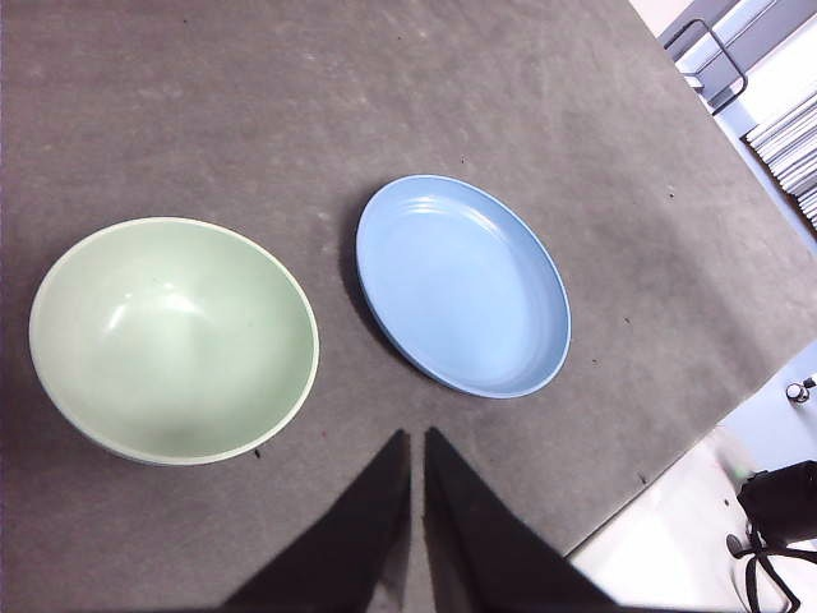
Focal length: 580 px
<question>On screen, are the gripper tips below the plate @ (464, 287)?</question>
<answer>Yes.</answer>
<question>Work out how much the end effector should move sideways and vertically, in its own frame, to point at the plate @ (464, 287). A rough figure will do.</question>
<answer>Right: 4 centimeters; down: 8 centimeters.</answer>
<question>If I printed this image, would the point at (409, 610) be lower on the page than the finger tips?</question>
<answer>Yes.</answer>
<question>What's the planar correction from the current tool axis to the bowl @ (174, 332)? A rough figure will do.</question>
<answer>Left: 14 centimeters; down: 6 centimeters.</answer>
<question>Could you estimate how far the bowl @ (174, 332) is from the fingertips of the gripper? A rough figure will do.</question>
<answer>~26 centimeters.</answer>
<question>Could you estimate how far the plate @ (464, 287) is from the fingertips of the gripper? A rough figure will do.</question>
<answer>~36 centimeters.</answer>
